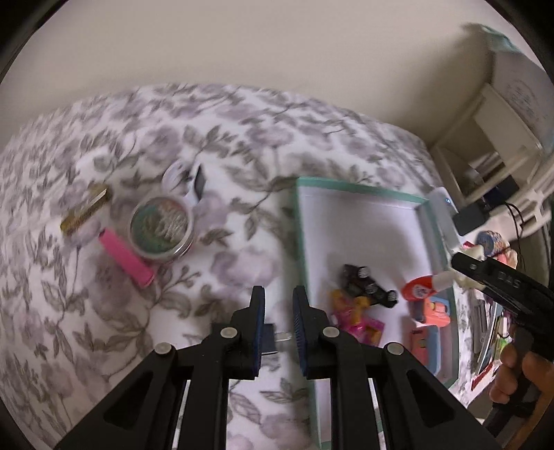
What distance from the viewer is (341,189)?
0.254 m

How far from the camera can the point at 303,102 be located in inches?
13.71

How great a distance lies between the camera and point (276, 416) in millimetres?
155

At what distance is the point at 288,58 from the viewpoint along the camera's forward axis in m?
0.300

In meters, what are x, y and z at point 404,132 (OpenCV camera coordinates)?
(0.317, -0.260, 0.408)

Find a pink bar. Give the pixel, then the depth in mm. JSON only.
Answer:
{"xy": [126, 257], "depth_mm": 146}

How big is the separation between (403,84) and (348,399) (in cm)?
54.9

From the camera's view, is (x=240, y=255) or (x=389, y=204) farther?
(x=389, y=204)

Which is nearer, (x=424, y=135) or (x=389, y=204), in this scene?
(x=389, y=204)

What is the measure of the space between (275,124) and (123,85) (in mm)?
375

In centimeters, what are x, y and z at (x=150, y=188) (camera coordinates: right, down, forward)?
(-15.2, -6.0, 22.1)

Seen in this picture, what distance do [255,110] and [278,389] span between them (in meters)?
0.388

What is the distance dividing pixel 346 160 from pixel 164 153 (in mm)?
269

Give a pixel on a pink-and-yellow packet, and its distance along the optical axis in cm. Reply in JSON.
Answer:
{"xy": [356, 318], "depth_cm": 17.2}

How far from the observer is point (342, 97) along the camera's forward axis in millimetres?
375

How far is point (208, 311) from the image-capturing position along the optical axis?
186 millimetres

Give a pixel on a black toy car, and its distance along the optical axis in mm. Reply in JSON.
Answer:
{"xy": [368, 285], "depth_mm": 195}

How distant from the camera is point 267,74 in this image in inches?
12.99

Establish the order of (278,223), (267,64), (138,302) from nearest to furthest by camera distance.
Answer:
(138,302)
(278,223)
(267,64)

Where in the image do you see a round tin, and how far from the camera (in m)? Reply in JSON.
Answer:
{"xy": [161, 226], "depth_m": 0.182}

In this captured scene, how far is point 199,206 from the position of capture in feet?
0.742

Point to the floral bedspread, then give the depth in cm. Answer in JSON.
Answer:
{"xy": [225, 138], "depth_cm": 27.2}
